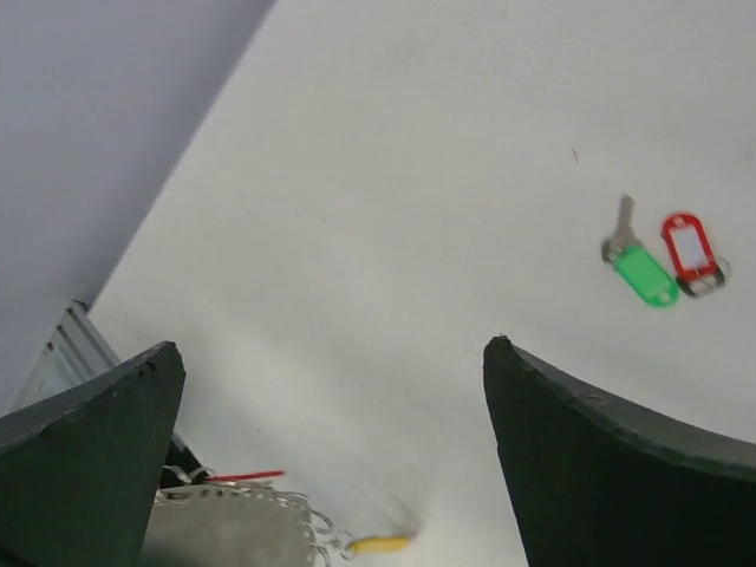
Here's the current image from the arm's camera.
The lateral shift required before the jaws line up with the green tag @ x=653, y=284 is 21.1 centimeters to the right.
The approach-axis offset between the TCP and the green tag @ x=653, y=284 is 13.4 centimeters.
